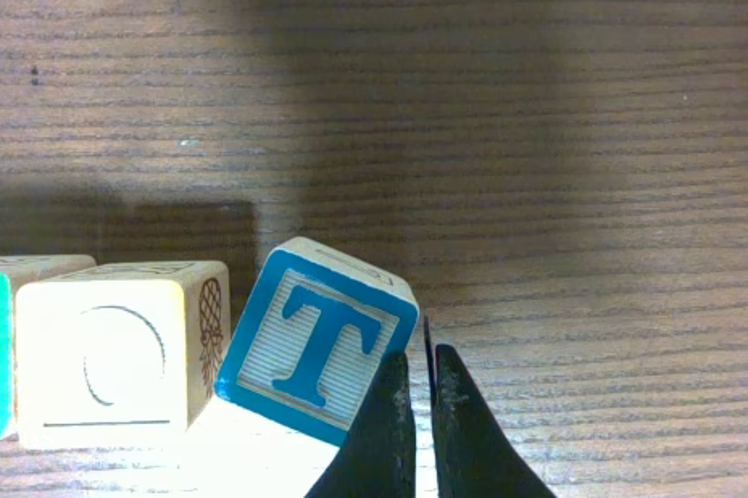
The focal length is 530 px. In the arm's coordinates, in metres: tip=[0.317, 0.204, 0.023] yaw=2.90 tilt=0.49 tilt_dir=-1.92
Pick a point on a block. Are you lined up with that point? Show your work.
Block: at (329, 313)
Going straight down, the gripper lands at: (401, 356)
Gap right in the picture ~ -0.014 m
Gap up in the picture ~ 0.015 m
Picture right, in the arm's axes = (cos(yaw), sin(yaw)) = (cos(2.90), sin(2.90)) = (-0.971, 0.239)
Picture up, in the arm's axes = (-sin(yaw), cos(yaw)) = (-0.239, -0.971)
Move = gap right * picture right + gap up * picture up = -0.014 * (-0.971, 0.239) + 0.015 * (-0.239, -0.971) = (0.010, -0.018) m
Target = tip + move = (0.317, 0.204) + (0.010, -0.018) = (0.327, 0.186) m
Length of the move = sqrt(0.010**2 + (-0.018)**2) = 0.021 m
Lined up (within 0.02 m)? 0.021 >= 0.02, so no
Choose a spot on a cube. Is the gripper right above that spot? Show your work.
Cube: at (121, 323)
Going straight down, the gripper lands at: (401, 356)
Gap right in the picture ~ -0.052 m
Gap up in the picture ~ 0.013 m
Picture right, in the arm's axes = (cos(yaw), sin(yaw)) = (cos(2.90), sin(2.90)) = (-0.971, 0.239)
Picture up, in the arm's axes = (-sin(yaw), cos(yaw)) = (-0.239, -0.971)
Move = gap right * picture right + gap up * picture up = -0.052 * (-0.971, 0.239) + 0.013 * (-0.239, -0.971) = (0.047, -0.025) m
Target = tip + move = (0.317, 0.204) + (0.047, -0.025) = (0.364, 0.179) m
Length of the move = sqrt(0.047**2 + (-0.025)**2) = 0.053 m
Lined up (within 0.02 m)? 0.053 >= 0.02, so no
